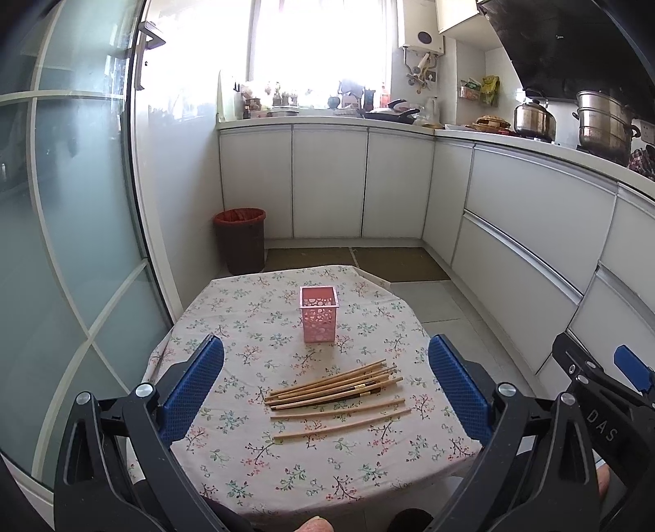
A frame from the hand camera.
Query: What's the distance to the surface at (233, 434) from the camera position? No need to be exact.
Result: Looking through the camera, the surface at (233, 434) is about 0.33 m away.
Query: which one closer to camera, the surface at (160, 221) or the surface at (448, 436)?
Result: In the comparison between the surface at (160, 221) and the surface at (448, 436), the closer to the camera is the surface at (448, 436).
Query: Guess how far the surface at (240, 235) is from the lens. No need to be exact.
Result: The surface at (240, 235) sits 1.13 m from the camera.
Query: What is the Euclidean distance between the surface at (233, 434) and the surface at (516, 117)? No need to be exact.
Result: The real-world distance between the surface at (233, 434) and the surface at (516, 117) is approximately 1.49 m.
Query: How far is the surface at (497, 85) from where the picture was taken? No need to be exact.
Result: From where the picture was taken, the surface at (497, 85) is about 1.09 m away.
Query: Which is farther out, the surface at (287, 173) or the surface at (516, 117)?
Result: Comparing the surface at (516, 117) and the surface at (287, 173), the more distant object is the surface at (287, 173).
